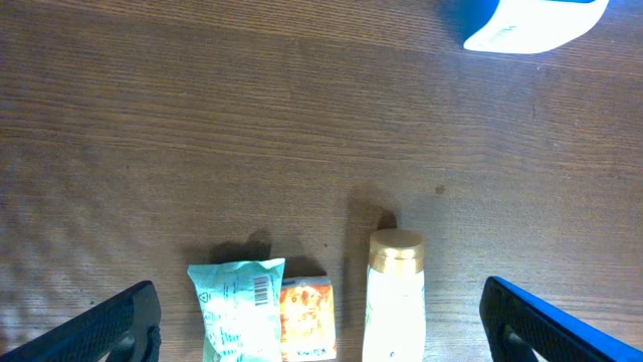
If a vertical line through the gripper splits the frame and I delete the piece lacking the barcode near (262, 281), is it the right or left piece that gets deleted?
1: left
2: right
2

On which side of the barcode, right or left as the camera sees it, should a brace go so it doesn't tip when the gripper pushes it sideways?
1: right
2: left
2

